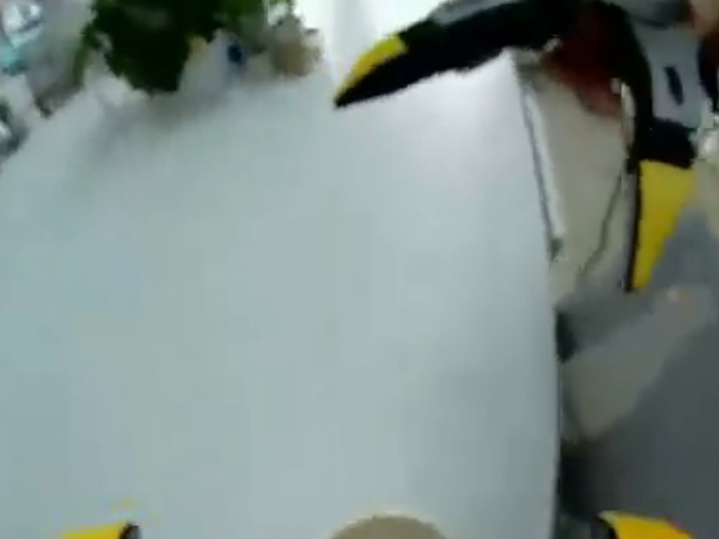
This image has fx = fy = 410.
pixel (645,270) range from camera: 4.6 inches
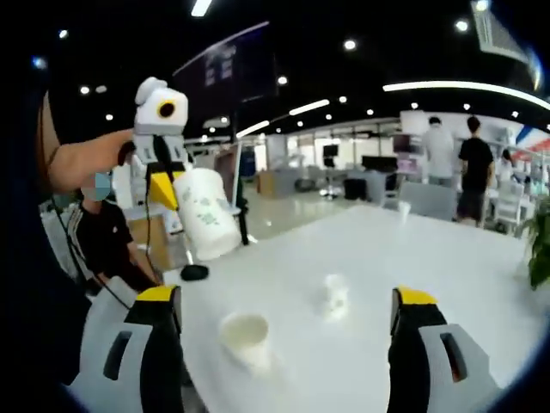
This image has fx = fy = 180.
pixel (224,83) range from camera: 20.9 inches
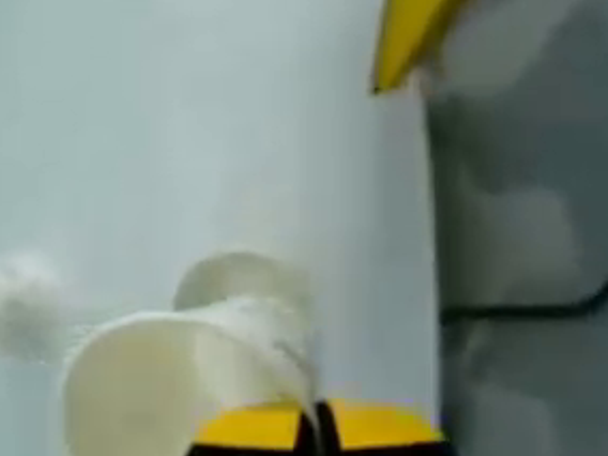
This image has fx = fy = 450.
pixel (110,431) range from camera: 4.1 inches
